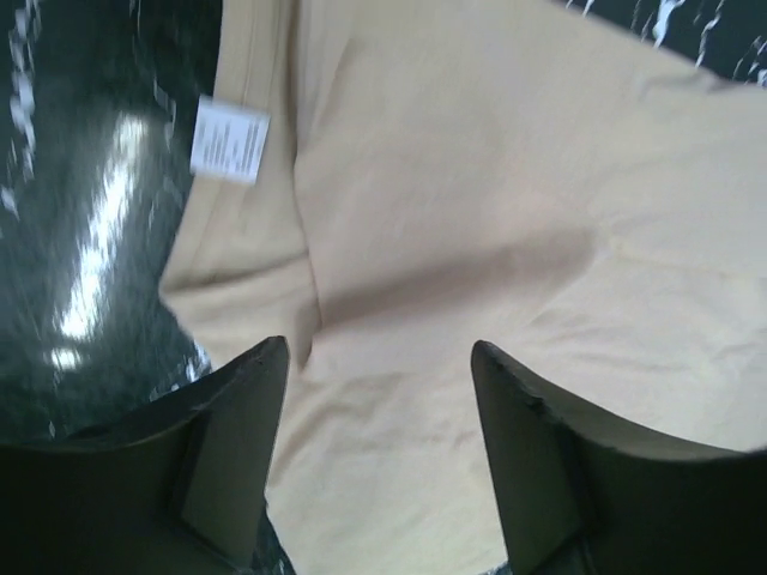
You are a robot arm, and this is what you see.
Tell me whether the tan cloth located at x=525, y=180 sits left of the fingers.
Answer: No
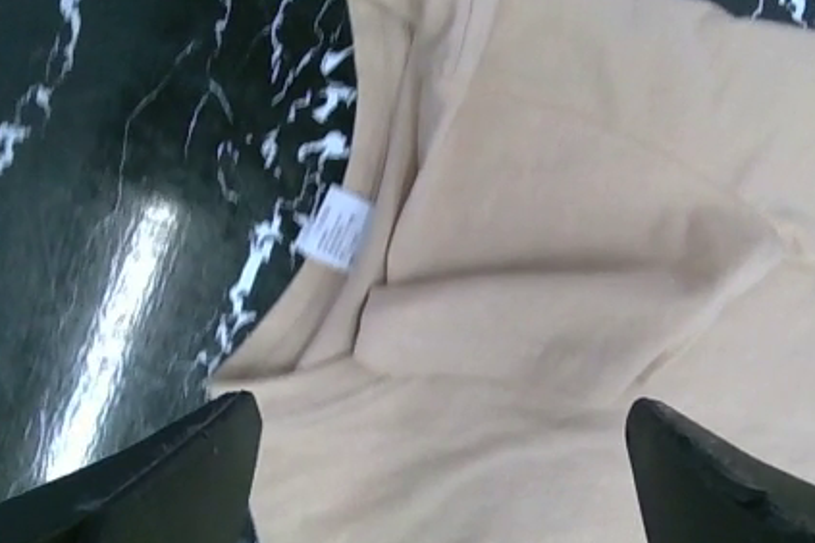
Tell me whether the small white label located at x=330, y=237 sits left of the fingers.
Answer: Yes
